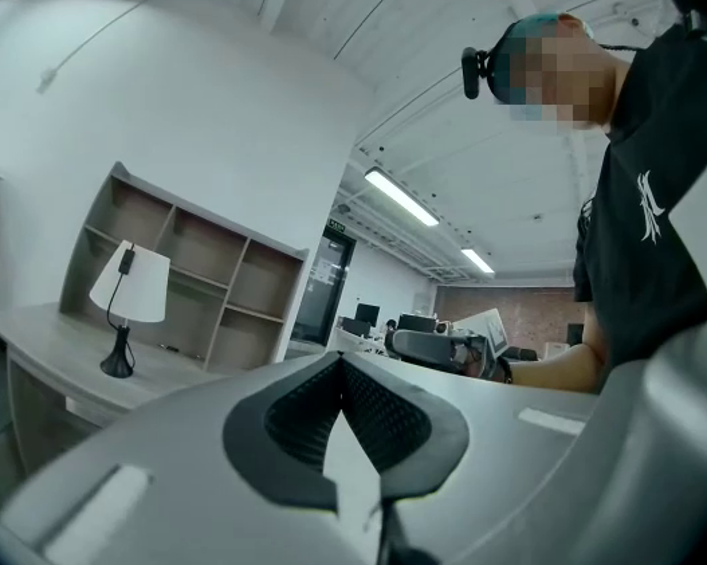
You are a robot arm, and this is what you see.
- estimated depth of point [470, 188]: 213 centimeters
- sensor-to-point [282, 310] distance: 92 centimeters
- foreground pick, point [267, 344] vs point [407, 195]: Point [267, 344]
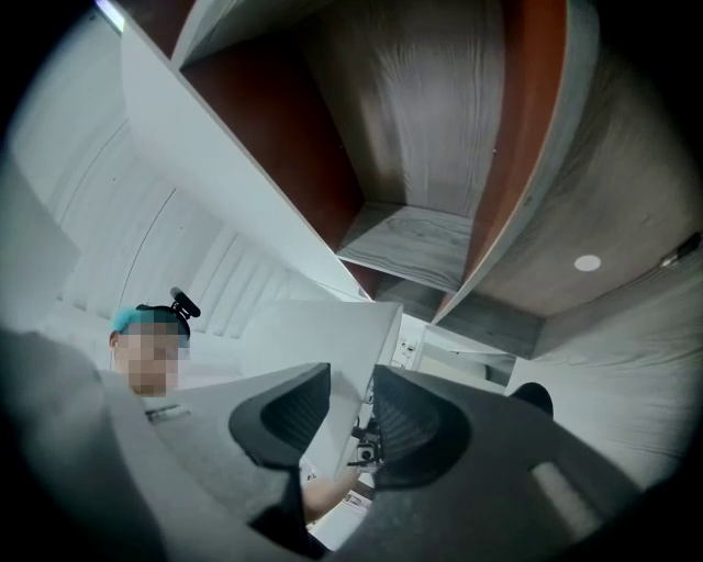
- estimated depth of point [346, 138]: 20 centimeters
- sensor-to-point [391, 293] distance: 54 centimeters
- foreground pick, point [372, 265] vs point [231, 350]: Point [372, 265]
